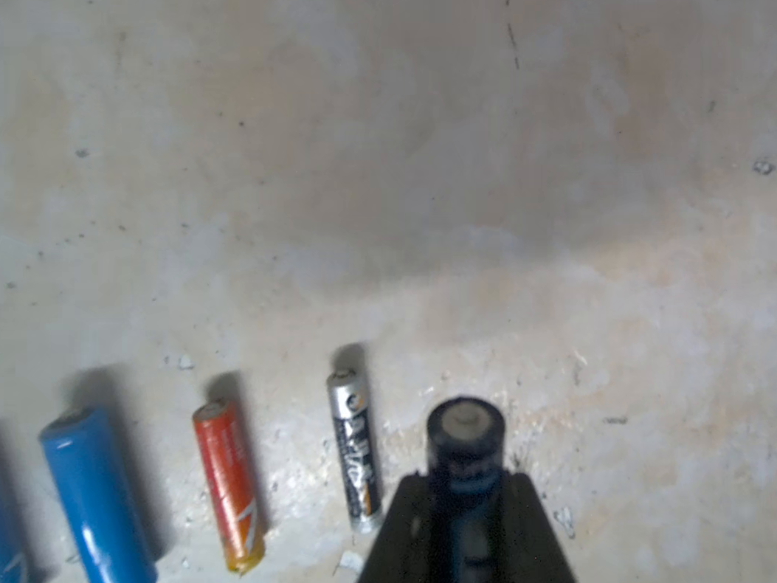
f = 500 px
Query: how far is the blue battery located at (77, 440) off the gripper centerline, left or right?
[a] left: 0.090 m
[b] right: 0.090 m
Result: a
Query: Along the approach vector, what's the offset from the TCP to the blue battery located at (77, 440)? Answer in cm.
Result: 2.2 cm
